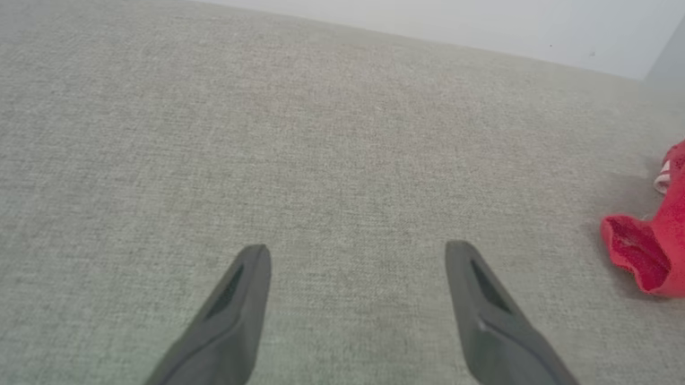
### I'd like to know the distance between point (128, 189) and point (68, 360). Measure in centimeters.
around 7.2 cm

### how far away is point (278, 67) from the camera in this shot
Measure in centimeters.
around 27.5 cm

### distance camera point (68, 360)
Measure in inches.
around 5.4 in

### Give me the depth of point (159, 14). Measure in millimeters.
around 319 mm

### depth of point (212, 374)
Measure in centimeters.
around 7.4 cm

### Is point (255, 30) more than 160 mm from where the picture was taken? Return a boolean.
true

